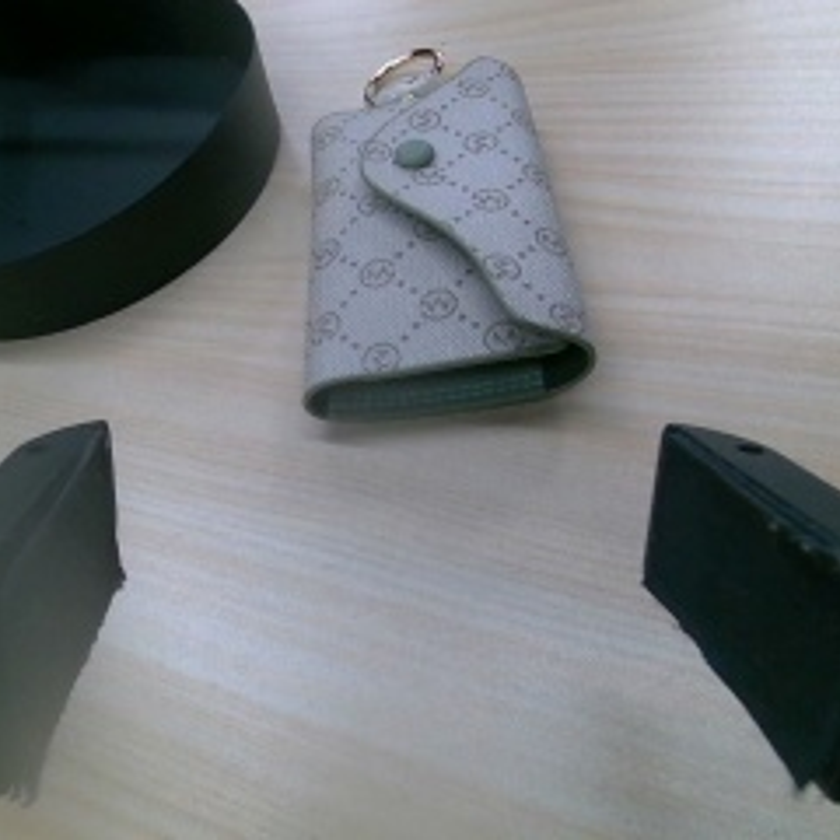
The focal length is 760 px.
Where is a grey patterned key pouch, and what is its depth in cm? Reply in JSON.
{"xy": [446, 295], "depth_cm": 17.4}
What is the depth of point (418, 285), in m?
0.177
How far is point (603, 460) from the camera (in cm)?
16.4
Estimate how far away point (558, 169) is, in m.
0.219
